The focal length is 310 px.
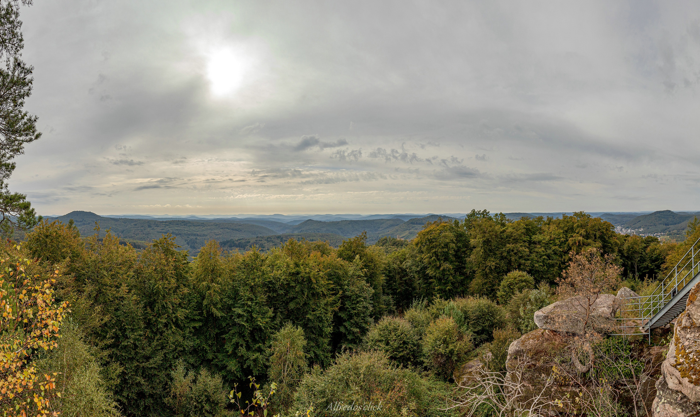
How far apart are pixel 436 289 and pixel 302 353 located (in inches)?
848

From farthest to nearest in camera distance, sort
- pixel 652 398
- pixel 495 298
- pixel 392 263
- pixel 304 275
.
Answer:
pixel 392 263 > pixel 495 298 > pixel 304 275 > pixel 652 398

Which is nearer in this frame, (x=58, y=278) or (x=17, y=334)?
(x=17, y=334)

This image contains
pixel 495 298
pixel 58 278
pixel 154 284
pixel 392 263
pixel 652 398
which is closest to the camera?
pixel 652 398

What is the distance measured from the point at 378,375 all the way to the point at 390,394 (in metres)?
1.45

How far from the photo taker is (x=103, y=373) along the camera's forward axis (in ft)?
60.1

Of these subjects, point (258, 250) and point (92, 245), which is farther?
point (258, 250)

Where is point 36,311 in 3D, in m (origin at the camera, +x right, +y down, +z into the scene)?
(-12.53, 4.10, 12.35)

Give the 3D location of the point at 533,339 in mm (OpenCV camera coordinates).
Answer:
(9909, 7067, 16641)

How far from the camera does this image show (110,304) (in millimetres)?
20328

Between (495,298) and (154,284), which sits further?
(495,298)

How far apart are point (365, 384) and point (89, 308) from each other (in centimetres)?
1749

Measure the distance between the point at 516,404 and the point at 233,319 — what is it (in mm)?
20579

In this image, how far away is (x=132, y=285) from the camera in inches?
854

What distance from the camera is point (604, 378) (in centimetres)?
1391

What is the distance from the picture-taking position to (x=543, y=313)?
17.1 m

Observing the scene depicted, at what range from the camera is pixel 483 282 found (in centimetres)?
3631

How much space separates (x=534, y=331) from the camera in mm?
17359

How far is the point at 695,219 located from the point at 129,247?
5303 centimetres

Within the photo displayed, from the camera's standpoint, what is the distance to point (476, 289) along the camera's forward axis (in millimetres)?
36594

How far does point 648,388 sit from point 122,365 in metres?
28.6

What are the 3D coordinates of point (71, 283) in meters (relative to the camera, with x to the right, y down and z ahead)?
(-17.36, 4.70, 19.22)

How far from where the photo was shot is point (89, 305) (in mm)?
19266
